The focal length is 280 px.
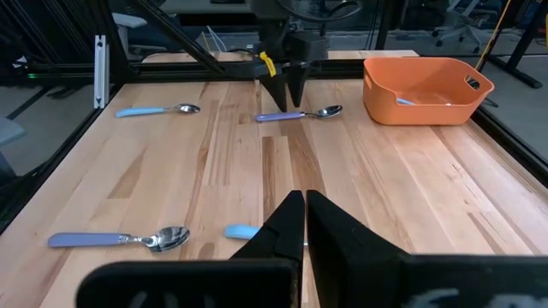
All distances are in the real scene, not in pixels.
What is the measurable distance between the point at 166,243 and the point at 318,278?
27.6cm

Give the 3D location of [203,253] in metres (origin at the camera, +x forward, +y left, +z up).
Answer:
(0.314, 0.086, -0.112)

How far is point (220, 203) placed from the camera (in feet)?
1.213

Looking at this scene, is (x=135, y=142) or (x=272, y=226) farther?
(x=135, y=142)

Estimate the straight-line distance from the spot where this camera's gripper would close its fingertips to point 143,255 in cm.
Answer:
27.7

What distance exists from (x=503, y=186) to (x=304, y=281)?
327 mm

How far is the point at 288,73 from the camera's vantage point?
1.660 ft

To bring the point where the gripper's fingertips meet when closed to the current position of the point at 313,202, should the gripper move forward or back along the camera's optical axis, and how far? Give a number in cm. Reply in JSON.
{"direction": "back", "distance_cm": 1.8}

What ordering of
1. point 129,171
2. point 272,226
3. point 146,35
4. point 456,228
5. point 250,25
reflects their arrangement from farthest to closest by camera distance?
point 146,35 > point 250,25 > point 129,171 > point 456,228 > point 272,226

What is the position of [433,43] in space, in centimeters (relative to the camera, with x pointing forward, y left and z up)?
(329.0, -184.4, 132.8)

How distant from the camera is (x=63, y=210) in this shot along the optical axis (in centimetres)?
35.8

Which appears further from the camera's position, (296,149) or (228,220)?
(296,149)

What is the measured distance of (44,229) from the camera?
33.4cm

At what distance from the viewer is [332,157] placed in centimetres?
44.3

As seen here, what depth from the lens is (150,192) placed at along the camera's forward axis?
0.382 meters

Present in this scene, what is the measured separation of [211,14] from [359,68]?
569 millimetres

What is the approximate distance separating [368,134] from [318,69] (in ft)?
0.823

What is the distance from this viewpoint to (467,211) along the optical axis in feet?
1.188

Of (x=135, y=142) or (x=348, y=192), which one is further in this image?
(x=135, y=142)

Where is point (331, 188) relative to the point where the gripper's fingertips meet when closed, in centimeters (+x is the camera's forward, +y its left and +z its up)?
(28.3, -6.4, -3.0)

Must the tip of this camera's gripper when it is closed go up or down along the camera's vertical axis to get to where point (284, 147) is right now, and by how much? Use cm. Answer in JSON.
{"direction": "up", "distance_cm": 3.0}

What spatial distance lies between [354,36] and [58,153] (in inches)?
139.70

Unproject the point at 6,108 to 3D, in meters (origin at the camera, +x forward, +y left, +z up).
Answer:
(2.064, 2.044, 0.346)

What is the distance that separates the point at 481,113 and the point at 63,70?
0.898 m

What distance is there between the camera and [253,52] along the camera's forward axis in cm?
76.4

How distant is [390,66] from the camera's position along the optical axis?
1.859ft

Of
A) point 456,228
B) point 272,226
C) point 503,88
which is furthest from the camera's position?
point 503,88
